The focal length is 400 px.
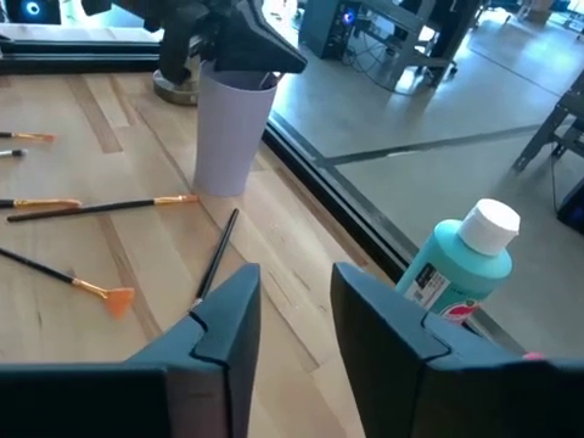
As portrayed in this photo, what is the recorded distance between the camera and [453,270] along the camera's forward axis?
0.796ft

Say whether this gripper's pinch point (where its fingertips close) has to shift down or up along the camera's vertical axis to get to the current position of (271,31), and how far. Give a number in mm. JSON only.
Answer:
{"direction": "up", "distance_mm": 185}

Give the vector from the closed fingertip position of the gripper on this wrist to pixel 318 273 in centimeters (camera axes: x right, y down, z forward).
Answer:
(2.1, 3.5, 27.8)

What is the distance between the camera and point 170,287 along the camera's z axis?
0.33 m

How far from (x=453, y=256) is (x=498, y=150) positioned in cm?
303.6

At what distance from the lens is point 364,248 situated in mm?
431

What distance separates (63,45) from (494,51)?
5.34m

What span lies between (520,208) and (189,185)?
2.40 meters

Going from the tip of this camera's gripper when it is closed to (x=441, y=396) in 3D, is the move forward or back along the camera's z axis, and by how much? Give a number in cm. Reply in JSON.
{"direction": "back", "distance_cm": 5.5}

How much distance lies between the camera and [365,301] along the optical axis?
0.08 metres

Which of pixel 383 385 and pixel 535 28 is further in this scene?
pixel 535 28

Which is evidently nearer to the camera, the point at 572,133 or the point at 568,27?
the point at 572,133

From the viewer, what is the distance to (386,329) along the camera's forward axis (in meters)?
0.07

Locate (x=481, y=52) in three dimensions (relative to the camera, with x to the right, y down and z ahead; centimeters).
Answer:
(218.1, -192.3, 466.5)

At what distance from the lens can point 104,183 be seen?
40.0 centimetres

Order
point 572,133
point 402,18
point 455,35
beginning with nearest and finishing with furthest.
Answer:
point 572,133 < point 402,18 < point 455,35

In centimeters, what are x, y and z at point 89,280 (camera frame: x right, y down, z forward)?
(-16.6, 5.0, 31.3)

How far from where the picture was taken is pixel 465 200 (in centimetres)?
228.7

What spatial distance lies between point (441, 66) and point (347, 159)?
1848mm

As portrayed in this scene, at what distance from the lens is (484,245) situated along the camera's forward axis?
236 mm

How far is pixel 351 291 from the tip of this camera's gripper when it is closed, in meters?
0.02

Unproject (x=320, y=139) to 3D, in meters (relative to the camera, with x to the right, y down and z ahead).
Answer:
(0.167, -0.479, 2.387)

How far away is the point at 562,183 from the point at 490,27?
3.67 metres

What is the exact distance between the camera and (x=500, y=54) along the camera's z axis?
4825 mm

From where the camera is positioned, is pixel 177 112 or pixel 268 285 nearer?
pixel 268 285

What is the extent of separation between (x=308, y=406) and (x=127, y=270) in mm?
183

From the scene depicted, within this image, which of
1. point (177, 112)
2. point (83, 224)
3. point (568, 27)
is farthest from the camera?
point (568, 27)
